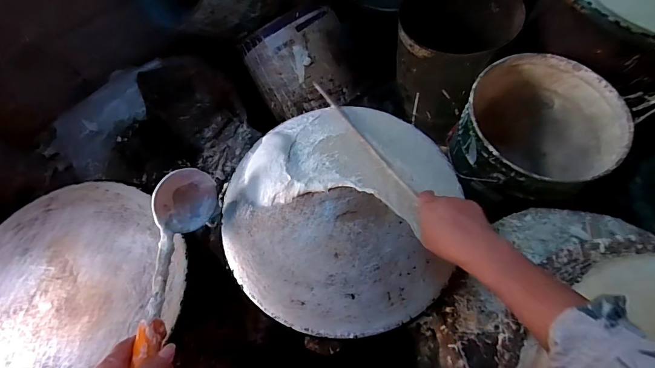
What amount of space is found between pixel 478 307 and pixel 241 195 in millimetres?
429

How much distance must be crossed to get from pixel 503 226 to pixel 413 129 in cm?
24.2

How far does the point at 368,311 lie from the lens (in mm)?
509

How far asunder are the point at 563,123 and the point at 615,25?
0.211 metres

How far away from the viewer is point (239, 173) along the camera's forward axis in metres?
0.614

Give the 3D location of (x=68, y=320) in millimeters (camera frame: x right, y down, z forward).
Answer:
(-370, 195, 525)

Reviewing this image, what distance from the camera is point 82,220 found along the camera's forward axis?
23.69 inches

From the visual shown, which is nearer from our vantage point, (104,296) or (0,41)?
(104,296)

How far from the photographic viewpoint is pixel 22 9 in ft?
2.639

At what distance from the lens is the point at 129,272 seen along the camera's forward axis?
0.553 meters

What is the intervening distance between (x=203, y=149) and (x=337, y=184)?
0.455 m

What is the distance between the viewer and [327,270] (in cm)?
53.3

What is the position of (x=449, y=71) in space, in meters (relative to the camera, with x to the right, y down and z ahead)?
(0.271, -0.249, 0.815)

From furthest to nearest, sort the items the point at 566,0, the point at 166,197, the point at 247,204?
1. the point at 566,0
2. the point at 247,204
3. the point at 166,197

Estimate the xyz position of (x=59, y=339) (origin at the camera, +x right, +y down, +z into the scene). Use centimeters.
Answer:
(-37.4, 21.8, 51.4)

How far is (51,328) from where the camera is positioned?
0.522 m

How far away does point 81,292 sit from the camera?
54.2cm

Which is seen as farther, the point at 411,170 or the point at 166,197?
the point at 411,170

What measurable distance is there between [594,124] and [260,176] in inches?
26.79

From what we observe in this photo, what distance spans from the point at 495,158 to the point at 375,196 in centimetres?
26.3

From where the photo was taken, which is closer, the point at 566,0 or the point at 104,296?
the point at 104,296

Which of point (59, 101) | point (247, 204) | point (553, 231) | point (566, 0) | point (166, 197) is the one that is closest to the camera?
point (166, 197)

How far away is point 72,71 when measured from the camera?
0.942m
